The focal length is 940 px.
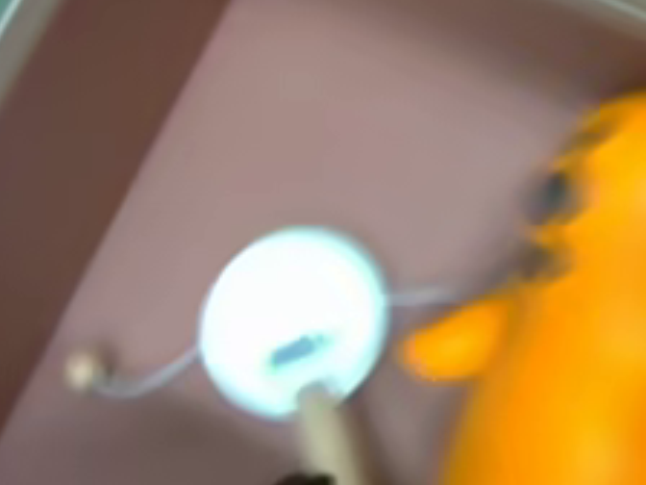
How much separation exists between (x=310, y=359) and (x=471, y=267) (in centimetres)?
5.2

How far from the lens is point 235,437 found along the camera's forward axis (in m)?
0.28

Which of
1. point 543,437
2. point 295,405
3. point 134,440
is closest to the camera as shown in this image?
point 543,437

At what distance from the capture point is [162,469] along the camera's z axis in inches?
11.03

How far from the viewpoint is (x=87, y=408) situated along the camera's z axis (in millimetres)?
287

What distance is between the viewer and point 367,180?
278mm

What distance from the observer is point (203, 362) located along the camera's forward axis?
0.922ft

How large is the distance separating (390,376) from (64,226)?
9.7 centimetres

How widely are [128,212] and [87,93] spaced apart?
0.06 metres

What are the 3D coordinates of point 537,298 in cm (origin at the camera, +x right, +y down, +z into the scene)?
(4.9, 1.3, 20.9)

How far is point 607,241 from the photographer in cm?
19.5

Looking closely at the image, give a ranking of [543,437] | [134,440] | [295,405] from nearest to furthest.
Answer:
[543,437] → [295,405] → [134,440]

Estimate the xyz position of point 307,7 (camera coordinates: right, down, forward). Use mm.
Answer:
(-4, -72, 289)

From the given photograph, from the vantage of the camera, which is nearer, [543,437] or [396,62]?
[543,437]

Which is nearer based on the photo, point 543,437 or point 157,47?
point 543,437

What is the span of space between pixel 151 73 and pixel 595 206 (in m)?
0.13

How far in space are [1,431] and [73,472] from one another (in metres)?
0.02

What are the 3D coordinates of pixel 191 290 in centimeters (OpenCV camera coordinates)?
(-3.6, 1.3, 28.5)

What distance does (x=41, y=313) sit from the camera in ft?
0.92

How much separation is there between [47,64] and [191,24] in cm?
6.3

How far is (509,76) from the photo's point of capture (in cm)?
27.2

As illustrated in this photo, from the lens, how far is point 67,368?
0.951 feet
